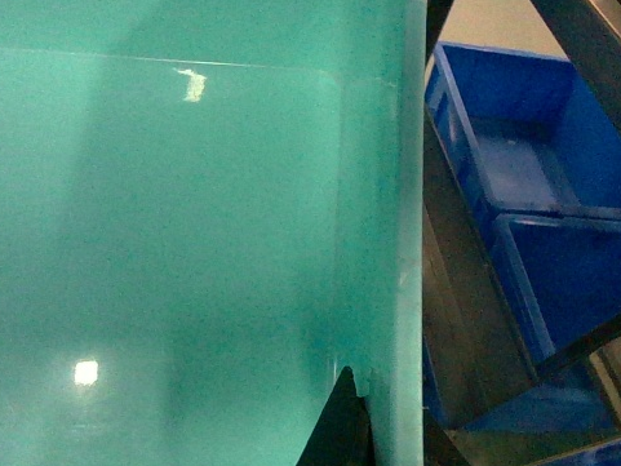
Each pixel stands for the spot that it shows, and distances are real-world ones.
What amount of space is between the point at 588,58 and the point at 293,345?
1.241 feet

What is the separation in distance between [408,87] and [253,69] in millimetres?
123

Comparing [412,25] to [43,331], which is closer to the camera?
[412,25]

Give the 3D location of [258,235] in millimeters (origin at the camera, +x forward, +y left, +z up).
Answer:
(180, 18, -1)

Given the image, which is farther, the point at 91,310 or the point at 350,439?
the point at 91,310

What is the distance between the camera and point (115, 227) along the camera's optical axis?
17.8cm

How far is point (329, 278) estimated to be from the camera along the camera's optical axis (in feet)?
0.575

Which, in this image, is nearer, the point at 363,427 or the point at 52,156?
the point at 363,427

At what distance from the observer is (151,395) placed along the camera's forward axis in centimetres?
15.8

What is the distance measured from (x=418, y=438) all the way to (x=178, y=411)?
10.4 centimetres

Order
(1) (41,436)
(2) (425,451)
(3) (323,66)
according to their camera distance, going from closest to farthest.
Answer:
(2) (425,451) → (1) (41,436) → (3) (323,66)

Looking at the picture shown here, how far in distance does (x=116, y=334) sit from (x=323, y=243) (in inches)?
2.92

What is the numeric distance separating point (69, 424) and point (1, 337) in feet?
0.118

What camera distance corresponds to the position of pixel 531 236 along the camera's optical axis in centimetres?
67.6

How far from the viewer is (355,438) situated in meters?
0.075

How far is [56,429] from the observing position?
0.503ft

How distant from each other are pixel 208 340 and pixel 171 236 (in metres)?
0.038

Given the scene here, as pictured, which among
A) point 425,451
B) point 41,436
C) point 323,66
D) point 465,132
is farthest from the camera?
point 465,132

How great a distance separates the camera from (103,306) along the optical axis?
0.552 feet

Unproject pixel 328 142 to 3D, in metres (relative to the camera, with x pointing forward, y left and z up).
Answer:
(0.191, -0.007, 0.033)

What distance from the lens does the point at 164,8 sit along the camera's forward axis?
0.589 feet

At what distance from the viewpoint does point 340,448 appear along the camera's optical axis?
0.240 ft

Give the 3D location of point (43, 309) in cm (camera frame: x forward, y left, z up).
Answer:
(16.7, 8.7, -2.5)
